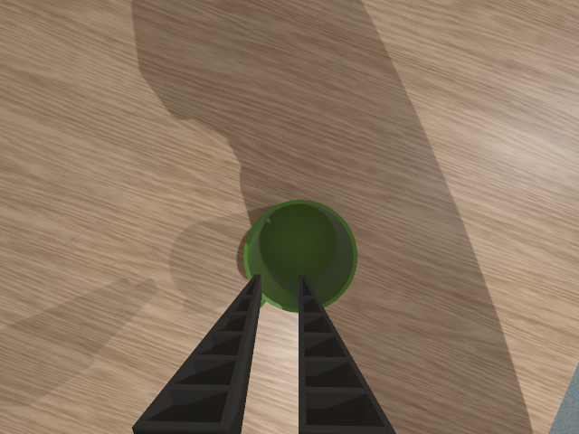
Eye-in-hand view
Q: Would the gripper still be short of the mug after advancing 0.055 metres in the direction it points? Return JSON.
A: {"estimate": true}
Q: Move the end effector until it points at the spot at (x=24, y=286) — how far in each direction, sideways and vertical (m)? Return JSON. Use signs: + is left and down.
A: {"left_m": 0.280, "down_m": 0.092}
Q: Distance from the jaw tips to the spot at (x=516, y=238) along the approach axis (m)? Return JSON.
A: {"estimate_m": 0.141}
Q: Do we move right or left to line up with the mug? Return JSON.
A: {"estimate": "right"}
Q: Sideways distance, fingertips to the spot at (x=516, y=238) (m)? Return JSON. Use signs: + is left.
A: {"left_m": -0.239}
Q: my fingertips and the spot at (x=211, y=278), less than 0.1 metres apart? Return JSON.
A: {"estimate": false}
